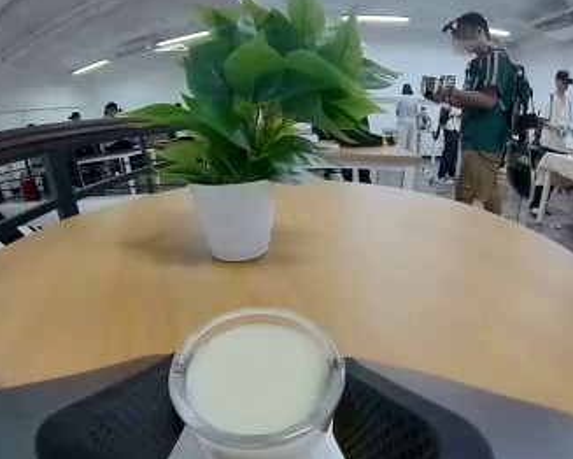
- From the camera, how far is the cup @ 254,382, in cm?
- 7.8 centimetres
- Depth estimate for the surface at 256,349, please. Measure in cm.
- 9.1 centimetres
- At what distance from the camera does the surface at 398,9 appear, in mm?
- 4248 millimetres
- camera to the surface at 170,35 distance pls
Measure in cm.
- 442.3 centimetres
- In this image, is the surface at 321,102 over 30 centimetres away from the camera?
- No
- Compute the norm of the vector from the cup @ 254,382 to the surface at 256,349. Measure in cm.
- 1.4 centimetres
